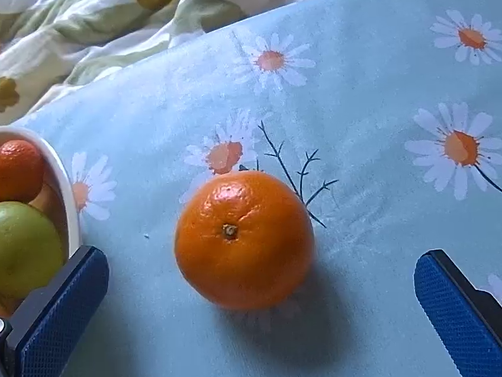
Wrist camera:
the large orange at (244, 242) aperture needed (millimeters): 55
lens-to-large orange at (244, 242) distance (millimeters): 130
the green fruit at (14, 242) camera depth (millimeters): 139
